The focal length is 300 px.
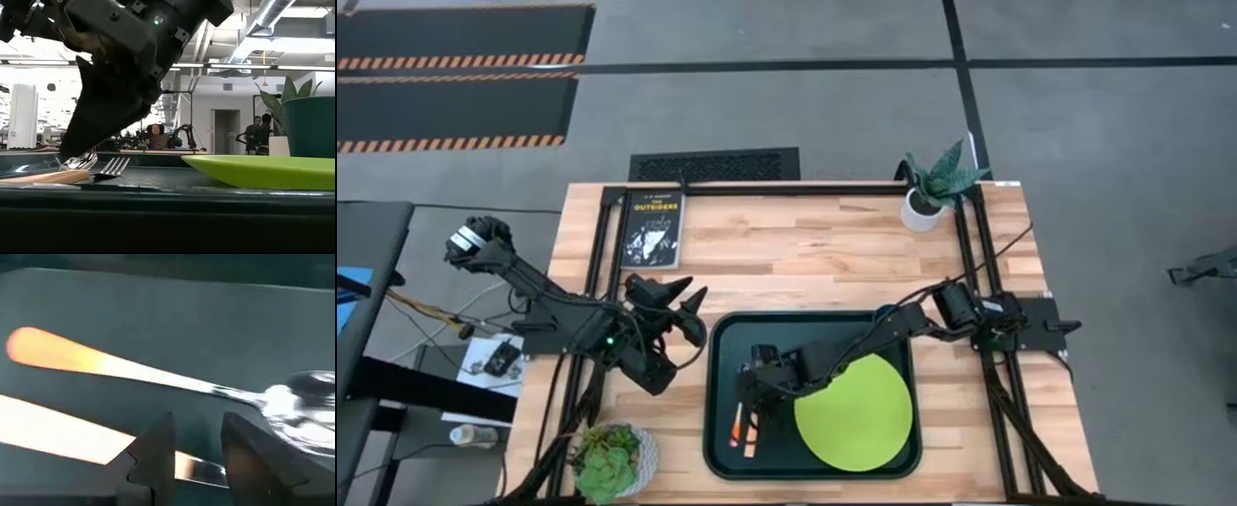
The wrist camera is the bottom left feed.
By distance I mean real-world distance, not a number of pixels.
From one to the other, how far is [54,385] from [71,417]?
0.065 ft

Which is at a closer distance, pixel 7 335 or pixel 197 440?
pixel 197 440

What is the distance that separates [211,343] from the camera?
0.143 meters

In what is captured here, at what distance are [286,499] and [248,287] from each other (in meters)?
0.114

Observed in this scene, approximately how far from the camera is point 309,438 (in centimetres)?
12.9

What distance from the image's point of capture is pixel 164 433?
85 millimetres

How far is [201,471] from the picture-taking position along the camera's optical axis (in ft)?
0.424

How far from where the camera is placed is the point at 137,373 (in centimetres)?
14.2

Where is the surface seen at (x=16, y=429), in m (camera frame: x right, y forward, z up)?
(-0.068, 0.137, -0.022)

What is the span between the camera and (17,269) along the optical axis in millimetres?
160

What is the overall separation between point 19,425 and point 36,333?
0.046m

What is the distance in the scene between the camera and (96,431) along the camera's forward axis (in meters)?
0.133

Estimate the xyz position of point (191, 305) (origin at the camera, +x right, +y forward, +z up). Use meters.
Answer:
(0.012, 0.148, 0.037)

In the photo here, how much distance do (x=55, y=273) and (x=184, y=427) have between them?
0.104 metres

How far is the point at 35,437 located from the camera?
0.135 meters

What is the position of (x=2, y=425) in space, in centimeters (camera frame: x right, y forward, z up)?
(-7.5, 13.8, -2.1)

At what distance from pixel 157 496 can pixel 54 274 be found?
0.134m

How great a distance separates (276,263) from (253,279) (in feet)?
0.041

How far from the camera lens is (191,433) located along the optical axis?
135mm
